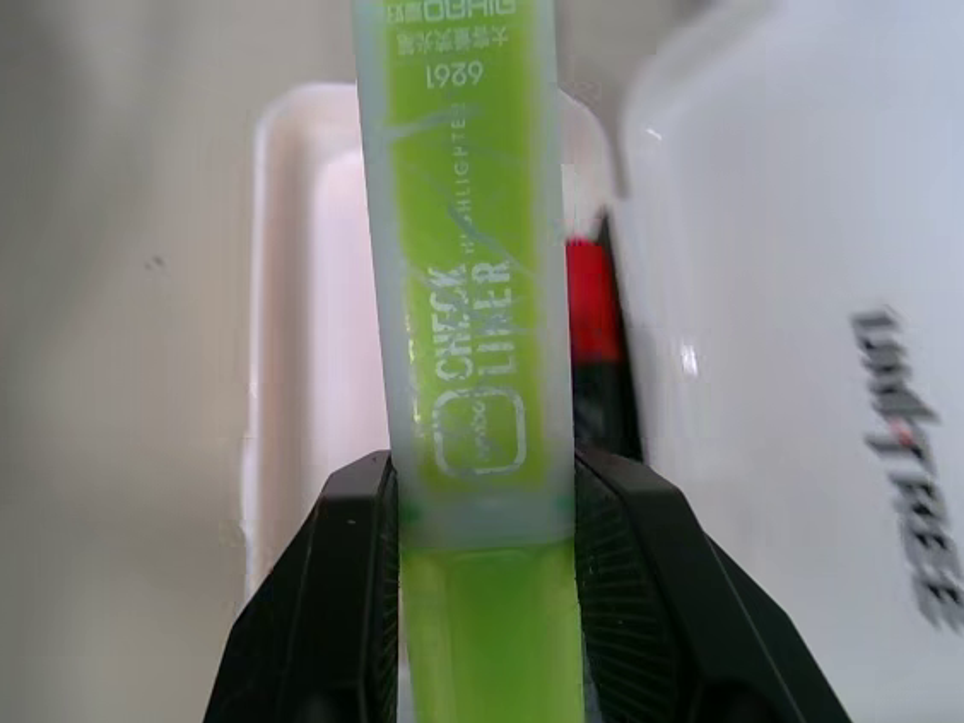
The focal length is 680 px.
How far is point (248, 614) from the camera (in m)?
0.07
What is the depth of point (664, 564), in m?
0.07
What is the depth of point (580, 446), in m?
0.10
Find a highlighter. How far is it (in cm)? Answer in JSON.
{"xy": [470, 412], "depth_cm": 8.8}
